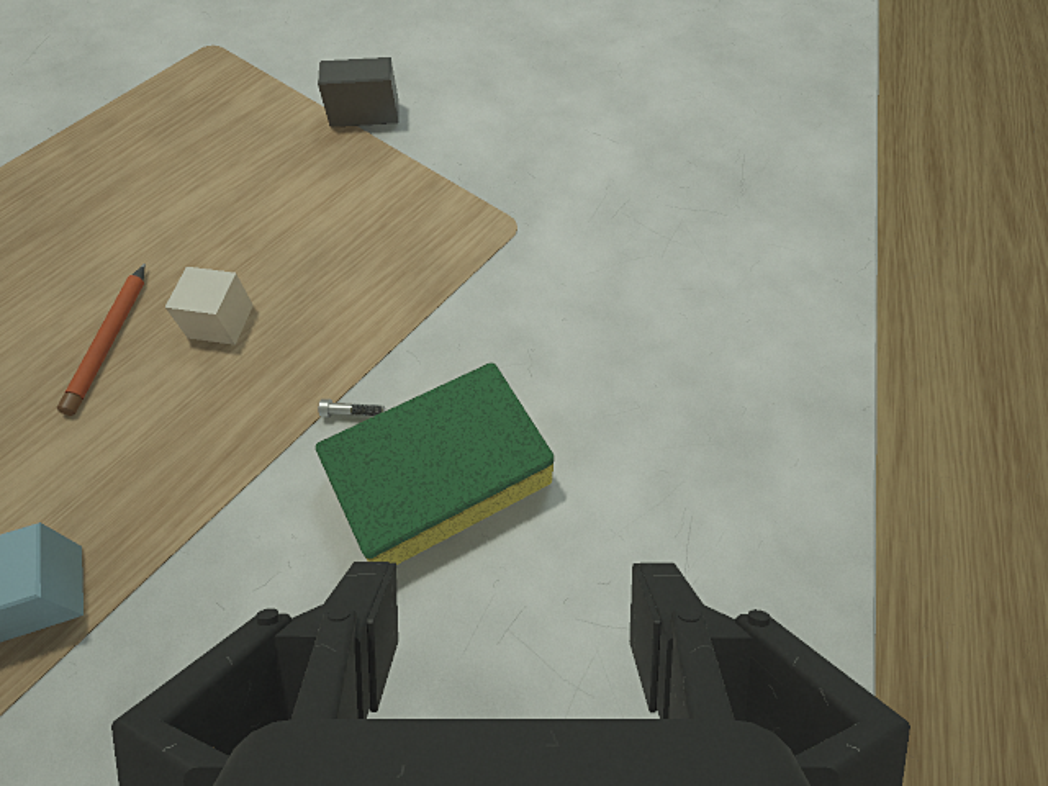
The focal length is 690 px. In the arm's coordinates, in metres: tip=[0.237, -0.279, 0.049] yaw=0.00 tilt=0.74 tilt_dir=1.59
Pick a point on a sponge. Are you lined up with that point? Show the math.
Sponge: pixel (436, 465)
Where the gripper would land if it went straight down: (518, 678)
Gap right in the image ≈ -0.037 m
Gap up in the image ≈ 0.085 m
Image right, in the arm's axes = (cos(yaw), sin(yaw)) = (cos(0.00), sin(0.00)) = (1.000, 0.000)
Image up, in the arm's axes = (-sin(yaw), cos(yaw)) = (0.000, 1.000)
Move = gap right × image right + gap up × image up = -0.037 × (1.000, 0.000) + 0.085 × (0.000, 1.000) = (-0.037, 0.085) m
Target = tip + move = (0.237, -0.279) + (-0.037, 0.085) = (0.200, -0.194) m
Distance to move = √((-0.037)² + 0.085²) = 0.093 m
Lined up (within 0.02 m)? 0.093 ≥ 0.02, so no
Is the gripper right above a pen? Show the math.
Pen: pixel (102, 344)
Where the gripper would land if it went straight down: (518, 678)
Gap right in the image ≈ -0.223 m
Gap up in the image ≈ 0.165 m
Image right, in the arm's axes = (cos(yaw), sin(yaw)) = (cos(0.00), sin(0.00)) = (1.000, 0.000)
Image up, in the arm's axes = (-sin(yaw), cos(yaw)) = (0.000, 1.000)
Move = gap right × image right + gap up × image up = -0.223 × (1.000, 0.000) + 0.165 × (0.000, 1.000) = (-0.223, 0.165) m
Target = tip + move = (0.237, -0.279) + (-0.223, 0.165) = (0.014, -0.114) m
Distance to move = √((-0.223)² + 0.165²) = 0.277 m
Lined up (within 0.02 m)? 0.277 ≥ 0.02, so no
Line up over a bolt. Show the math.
Bolt: pixel (347, 408)
Where the gripper would land if it went straight down: (518, 678)
Gap right in the image ≈ -0.087 m
Gap up in the image ≈ 0.126 m
Image right, in the arm's axes = (cos(yaw), sin(yaw)) = (cos(0.00), sin(0.00)) = (1.000, 0.000)
Image up, in the arm's axes = (-sin(yaw), cos(yaw)) = (0.000, 1.000)
Move = gap right × image right + gap up × image up = -0.087 × (1.000, 0.000) + 0.126 × (0.000, 1.000) = (-0.087, 0.126) m
Target = tip + move = (0.237, -0.279) + (-0.087, 0.126) = (0.150, -0.153) m
Distance to move = √((-0.087)² + 0.126²) = 0.153 m
Lined up to begin with (within 0.02 m)? 0.153 ≥ 0.02, so no
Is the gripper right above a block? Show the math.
Block: pixel (359, 92)
Where the gripper would land if it went straight down: (518, 678)
Gap right in the image ≈ -0.104 m
Gap up in the image ≈ 0.349 m
Image right, in the arm's axes = (cos(yaw), sin(yaw)) = (cos(0.00), sin(0.00)) = (1.000, 0.000)
Image up, in the arm's axes = (-sin(yaw), cos(yaw)) = (0.000, 1.000)
Move = gap right × image right + gap up × image up = -0.104 × (1.000, 0.000) + 0.349 × (0.000, 1.000) = (-0.104, 0.349) m
Target = tip + move = (0.237, -0.279) + (-0.104, 0.349) = (0.133, 0.070) m
Distance to move = √((-0.104)² + 0.349²) = 0.364 m
Lined up (within 0.02 m)? 0.364 ≥ 0.02, so no
